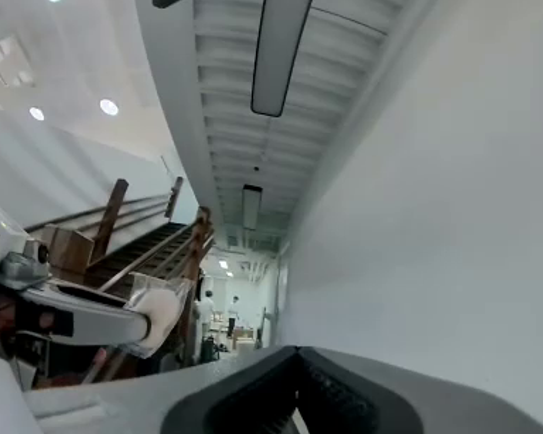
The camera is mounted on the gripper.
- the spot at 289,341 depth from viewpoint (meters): 2.20
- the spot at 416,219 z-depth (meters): 0.61
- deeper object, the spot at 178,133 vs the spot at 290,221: spot at 290,221
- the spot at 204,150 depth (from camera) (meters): 2.16
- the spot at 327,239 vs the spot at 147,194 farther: spot at 147,194
